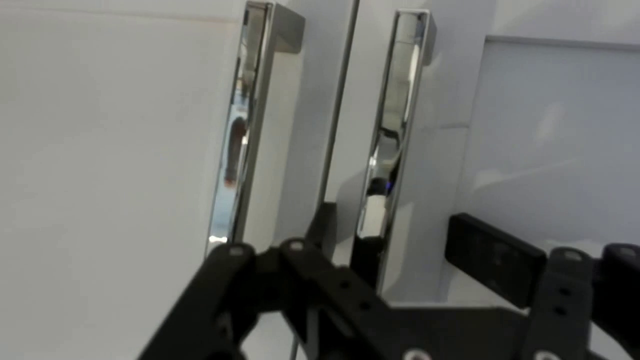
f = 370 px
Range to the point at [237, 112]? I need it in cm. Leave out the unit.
14.6
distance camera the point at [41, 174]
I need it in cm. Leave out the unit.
22.5
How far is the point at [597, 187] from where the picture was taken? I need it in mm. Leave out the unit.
141
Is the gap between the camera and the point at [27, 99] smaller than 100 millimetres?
no
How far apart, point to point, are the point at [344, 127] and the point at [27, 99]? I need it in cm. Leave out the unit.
20.5
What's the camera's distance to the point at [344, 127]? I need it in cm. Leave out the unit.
16.5
